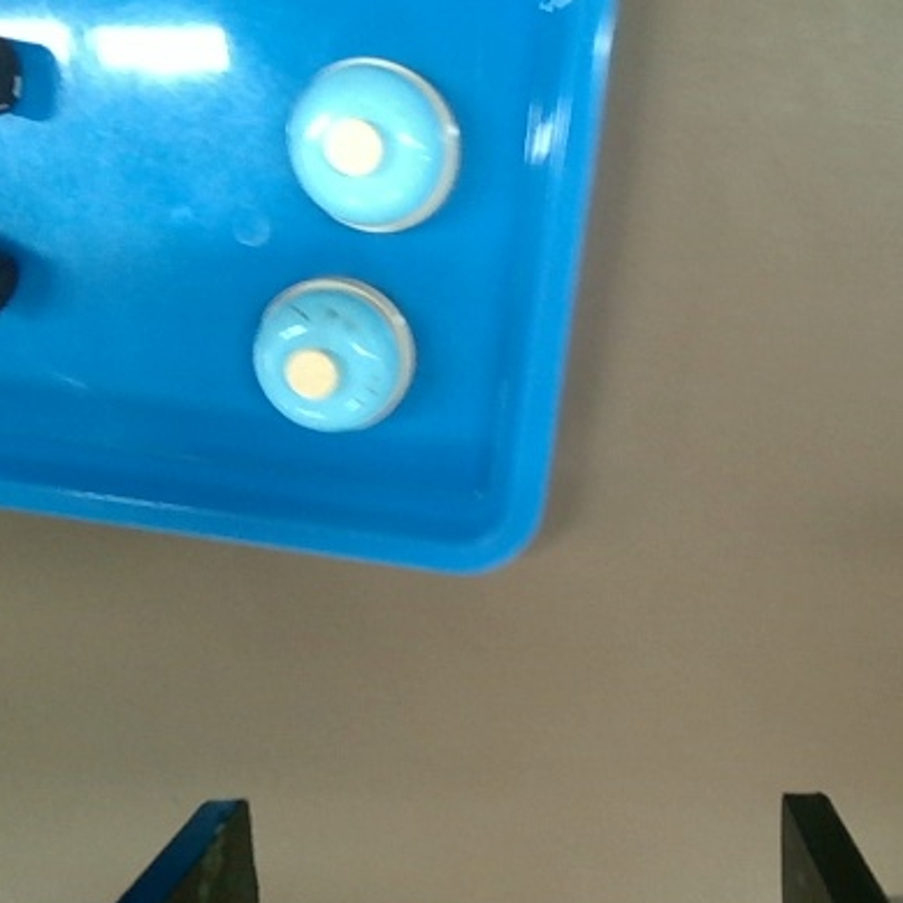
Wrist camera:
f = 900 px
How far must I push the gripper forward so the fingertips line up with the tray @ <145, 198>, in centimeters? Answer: 22.8 centimeters
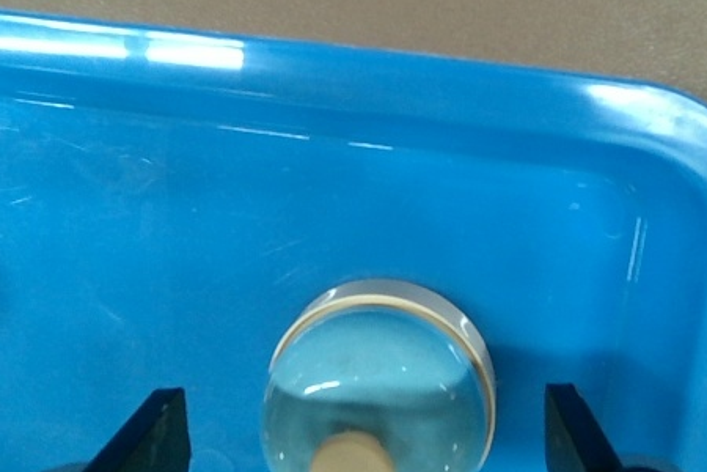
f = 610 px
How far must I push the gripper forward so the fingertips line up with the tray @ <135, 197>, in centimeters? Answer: 2.2 centimeters
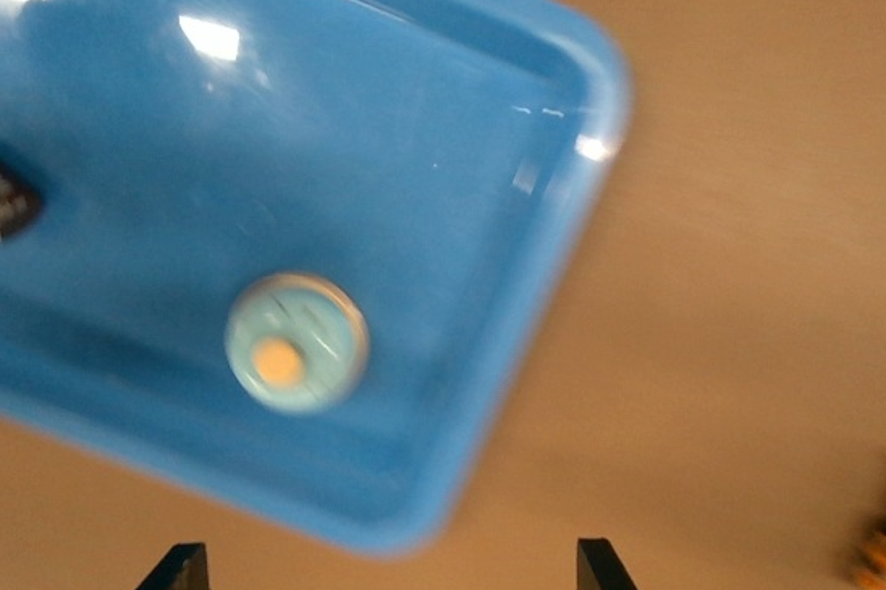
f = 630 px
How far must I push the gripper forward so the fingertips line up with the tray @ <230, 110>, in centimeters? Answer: 14.2 centimeters
